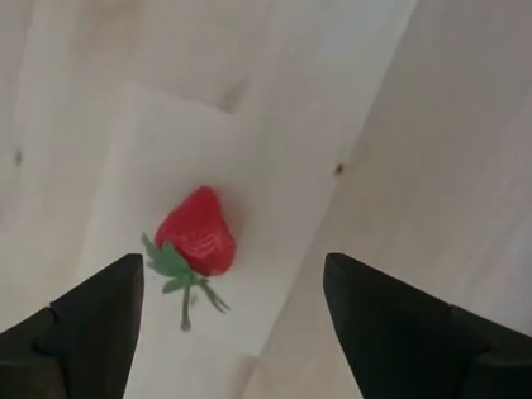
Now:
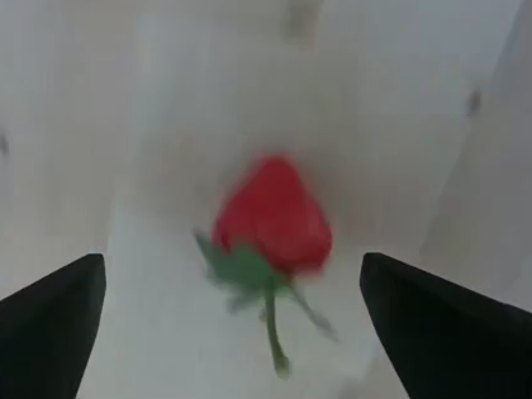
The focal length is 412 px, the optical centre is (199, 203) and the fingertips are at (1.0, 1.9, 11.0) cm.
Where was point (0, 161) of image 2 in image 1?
[14, 170]
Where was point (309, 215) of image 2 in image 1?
[220, 234]
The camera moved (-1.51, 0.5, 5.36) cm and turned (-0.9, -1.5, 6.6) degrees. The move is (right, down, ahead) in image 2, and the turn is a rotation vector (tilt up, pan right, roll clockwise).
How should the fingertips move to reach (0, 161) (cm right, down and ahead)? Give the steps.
In image 1: (14, 170)
Lens distortion: small
With the camera's turn undone = (14, 170) rotated by (0.9, 1.5, -6.6) degrees = (24, 185)
Shift in x = 24 - 0 = 24 px
Pixels from centre = 24 - 199 = -175 px
Depth = (focal length · move right - pixels from centre · move ahead) / shift = (412 · (-1.51) - (-175) · 5.36) / 24 = (-622.12 - (-938)) / 24 = 315.88 / 24 = 13.2 cm
Right of the camera = (x - centre x) · depth / focal length = (0 - 199) · 13.2 / 412 = -6.4 cm
Down from the camera = (y - centre y) · depth / focal length = (161 - 203) · 13.2 / 412 = -1.3 cm
Offset = (right, down, depth) - fingertips = (-6.4, -1.3, 13.2) - (1.0, 1.9, 11.0) = (-7.4, -3.2, 2.2) cm
Between the fingers? no
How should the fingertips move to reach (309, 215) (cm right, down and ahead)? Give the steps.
In image 1: (220, 234)
Lens distortion: small
With the camera's turn undone = (220, 234) rotated by (0.9, 1.5, -6.6) degrees = (234, 224)
Shift in x = 234 - 309 = -75 px
Pixels from centre = 234 - 199 = 35 px
Depth = (focal length · move right - pixels from centre · move ahead) / shift = (412 · (-1.51) - 35 · 5.36) / (-75) = (-622.12 - 187.6) / (-75) = -809.72 / (-75) = 10.8 cm
Right of the camera = (x - centre x) · depth / focal length = (309 - 199) · 10.8 / 412 = 2.9 cm
Down from the camera = (y - centre y) · depth / focal length = (215 - 203) · 10.8 / 412 = 0.3 cm
Offset = (right, down, depth) - fingertips = (2.9, 0.3, 10.8) - (1.0, 1.9, 11.0) = (1.9, -1.6, -0.2) cm
Between the fingers? maybe
